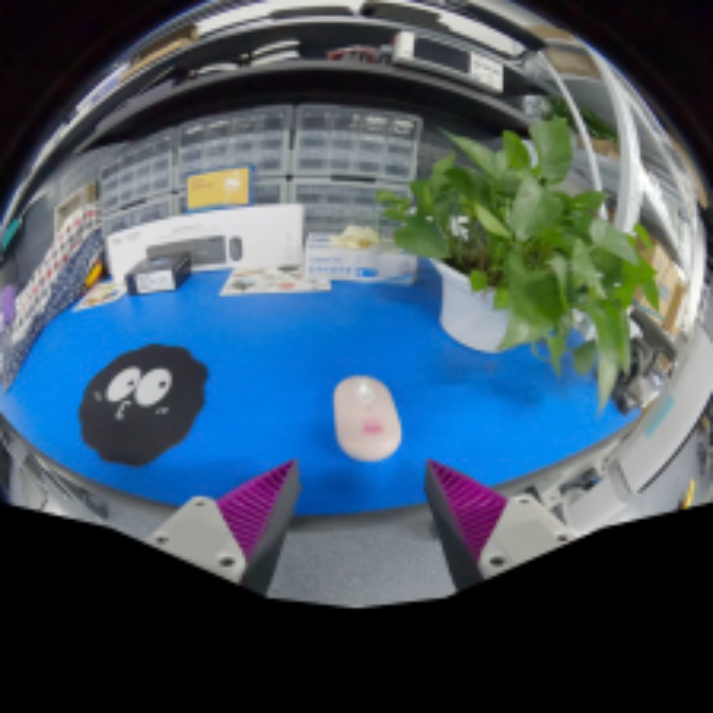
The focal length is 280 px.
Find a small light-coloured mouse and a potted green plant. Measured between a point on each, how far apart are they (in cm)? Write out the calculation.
Small light-coloured mouse: at (367, 421), depth ≈ 23.7 cm
Potted green plant: at (520, 259), depth ≈ 20.5 cm
Gap in the image plane ≈ 19.6 cm
Depth gap = 23.7 - 20.5 = 3.2 cm
Straight-line distance = sqrt(gap in the image plane^2 + depth gap^2) = sqrt(19.6^2 + 3.2^2) = 19.9 cm
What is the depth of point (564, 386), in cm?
34.6
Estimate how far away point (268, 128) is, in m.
0.42
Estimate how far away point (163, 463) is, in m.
0.20
